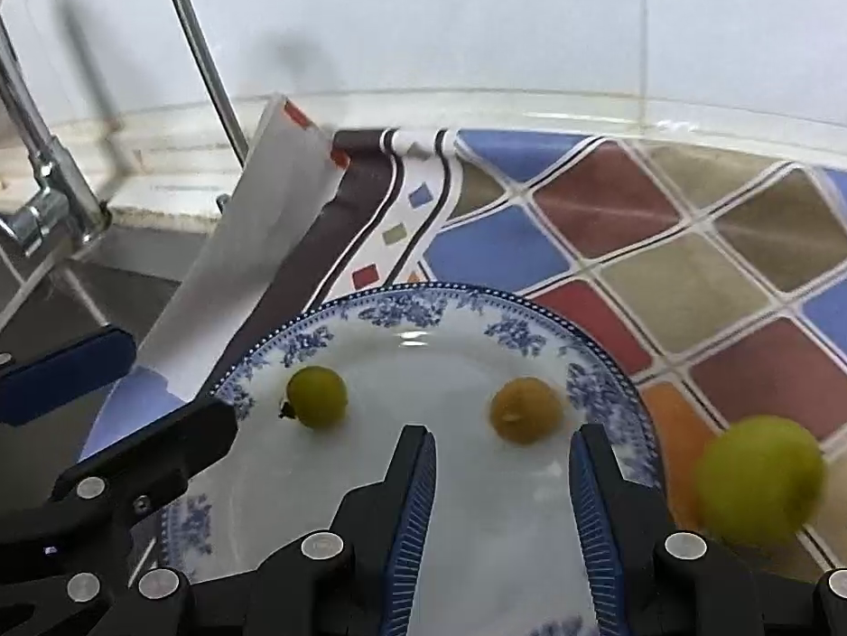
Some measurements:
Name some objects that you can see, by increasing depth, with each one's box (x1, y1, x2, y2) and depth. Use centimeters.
1. small green fruit: [694, 416, 825, 547], 16.4 cm
2. small brown fruit: [489, 377, 563, 445], 22.3 cm
3. small green fruit: [285, 366, 348, 430], 23.3 cm

